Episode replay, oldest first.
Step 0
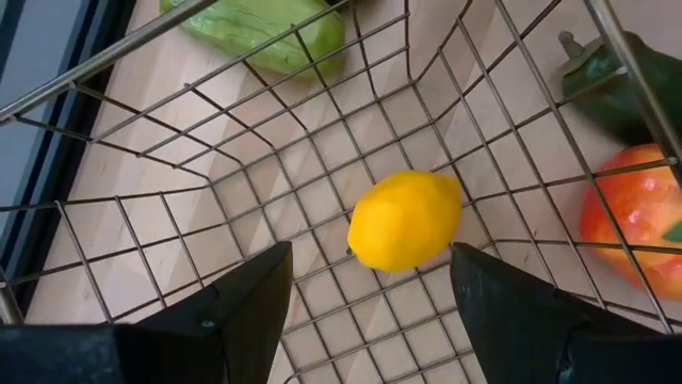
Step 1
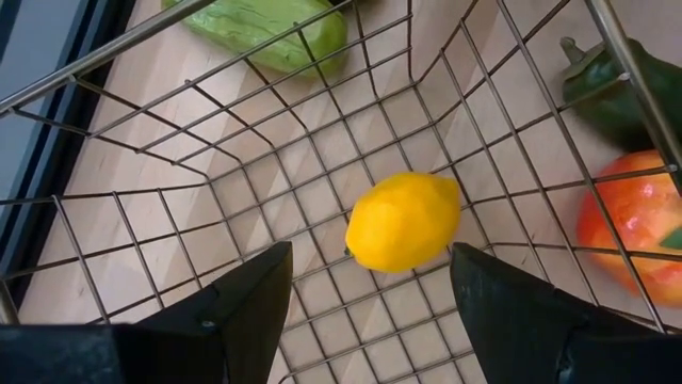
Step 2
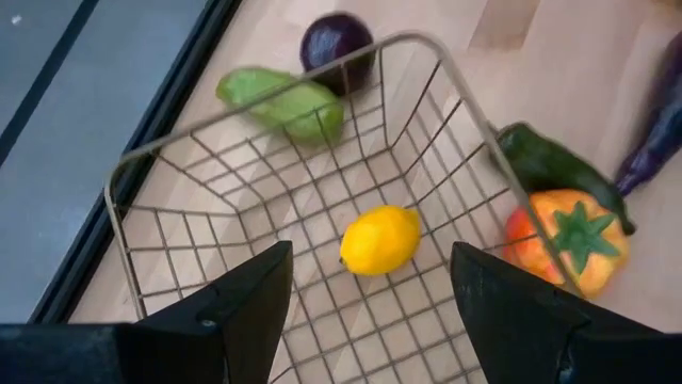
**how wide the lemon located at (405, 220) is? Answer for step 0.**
~61 millimeters

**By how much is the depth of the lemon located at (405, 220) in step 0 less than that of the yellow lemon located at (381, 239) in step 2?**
82 millimeters

